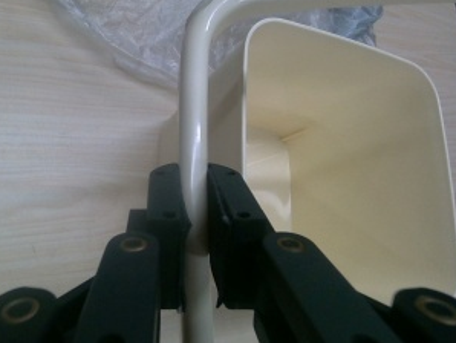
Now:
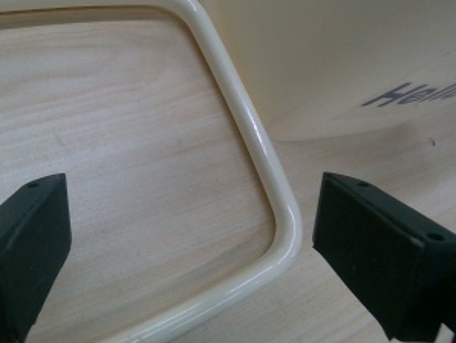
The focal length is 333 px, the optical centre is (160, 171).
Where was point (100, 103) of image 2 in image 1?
[65, 228]
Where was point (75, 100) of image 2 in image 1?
[50, 224]
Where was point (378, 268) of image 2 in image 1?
on the gripper
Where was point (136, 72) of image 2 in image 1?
[95, 209]
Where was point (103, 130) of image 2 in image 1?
[61, 246]
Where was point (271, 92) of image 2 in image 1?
hidden
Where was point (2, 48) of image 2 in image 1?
[16, 183]
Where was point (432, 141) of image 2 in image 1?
hidden
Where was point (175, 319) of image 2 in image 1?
out of view
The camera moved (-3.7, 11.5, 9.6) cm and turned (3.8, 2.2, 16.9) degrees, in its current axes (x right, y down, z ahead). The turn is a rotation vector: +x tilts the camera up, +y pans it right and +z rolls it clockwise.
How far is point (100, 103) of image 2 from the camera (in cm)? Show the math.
Same point in image 1: (65, 228)
Lens distortion: small
With the camera's turn undone = (65, 228) rotated by (-3.8, -2.2, -16.9) degrees = (74, 279)
Parallax in y = 279 − 103 = 176 px
Pixels from centre = 279 − 171 = 108 px
Depth = (focal length × move down − pixels from centre × move ahead) ÷ parallax = (333 × 11.5 − 108 × 9.6) ÷ 176 = (3829.5 − 1036.8) ÷ 176 = 2792.7 ÷ 176 = 15.9 cm
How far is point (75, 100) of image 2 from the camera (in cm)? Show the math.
Same point in image 1: (50, 224)
Lens distortion: small
With the camera's turn undone = (50, 224) rotated by (-3.8, -2.2, -16.9) degrees = (58, 280)
Parallax in y = 280 − 100 = 180 px
Pixels from centre = 280 − 171 = 109 px
Depth = (focal length × move down − pixels from centre × move ahead) ÷ parallax = (333 × 11.5 − 109 × 9.6) ÷ 180 = (3829.5 − 1046.4) ÷ 180 = 2783.1 ÷ 180 = 15.5 cm
